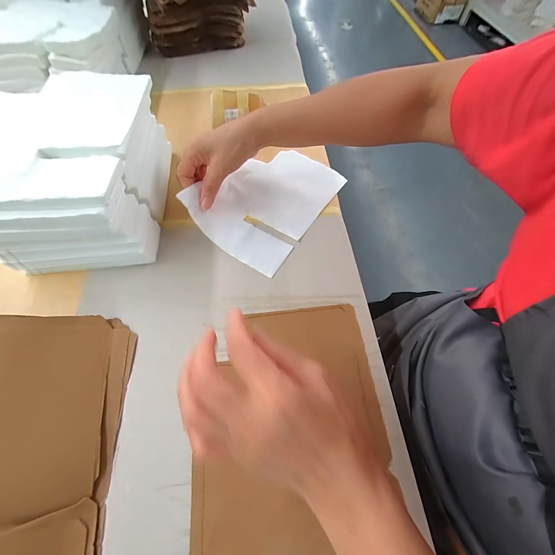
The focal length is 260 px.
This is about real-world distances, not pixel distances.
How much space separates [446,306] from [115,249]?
457 millimetres

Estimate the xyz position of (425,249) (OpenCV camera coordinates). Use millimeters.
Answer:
(696, -130, 1212)

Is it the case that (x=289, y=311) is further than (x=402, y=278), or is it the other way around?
(x=402, y=278)

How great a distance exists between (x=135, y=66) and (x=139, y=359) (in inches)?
26.36

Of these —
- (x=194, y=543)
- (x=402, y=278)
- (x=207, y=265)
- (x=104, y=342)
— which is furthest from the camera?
(x=402, y=278)

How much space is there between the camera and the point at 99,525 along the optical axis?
9.04 inches

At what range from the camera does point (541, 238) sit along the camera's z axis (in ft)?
0.683

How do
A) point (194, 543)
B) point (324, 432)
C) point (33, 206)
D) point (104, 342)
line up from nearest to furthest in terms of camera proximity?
point (324, 432) < point (194, 543) < point (33, 206) < point (104, 342)

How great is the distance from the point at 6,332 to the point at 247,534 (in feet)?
1.000

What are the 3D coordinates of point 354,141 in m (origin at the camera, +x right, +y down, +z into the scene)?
(0.107, -0.187, 0.354)

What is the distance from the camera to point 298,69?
0.672 metres

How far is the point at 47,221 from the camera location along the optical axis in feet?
0.878

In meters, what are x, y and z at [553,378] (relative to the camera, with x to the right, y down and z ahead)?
(0.187, 0.069, 0.174)

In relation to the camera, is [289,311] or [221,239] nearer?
[289,311]

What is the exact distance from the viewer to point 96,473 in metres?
0.243

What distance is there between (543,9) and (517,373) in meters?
2.820

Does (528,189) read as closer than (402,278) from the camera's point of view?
Yes

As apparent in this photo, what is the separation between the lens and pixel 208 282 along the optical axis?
34.6 centimetres

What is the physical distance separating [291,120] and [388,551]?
1.310 ft

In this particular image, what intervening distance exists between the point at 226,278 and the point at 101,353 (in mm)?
166

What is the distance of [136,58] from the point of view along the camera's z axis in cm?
59.4

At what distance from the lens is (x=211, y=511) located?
0.234 meters

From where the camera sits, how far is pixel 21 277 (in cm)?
34.6
